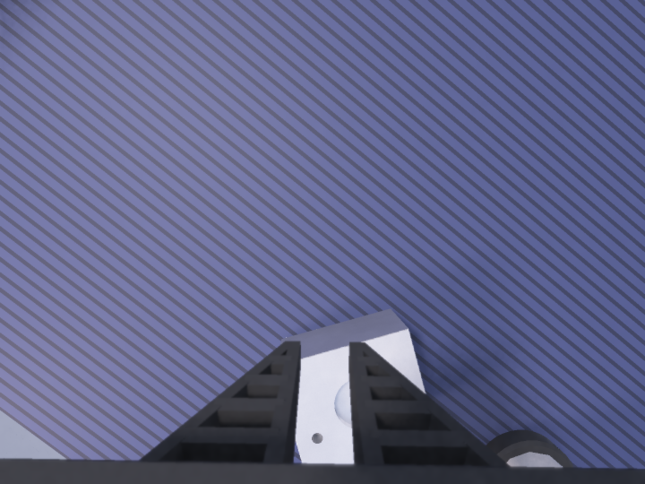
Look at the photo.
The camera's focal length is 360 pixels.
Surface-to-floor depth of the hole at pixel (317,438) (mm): 12 mm
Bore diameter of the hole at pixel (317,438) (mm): 9 mm
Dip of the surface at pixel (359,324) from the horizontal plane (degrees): 90 degrees
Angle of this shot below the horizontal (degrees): 87 degrees
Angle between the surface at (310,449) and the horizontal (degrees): 0 degrees
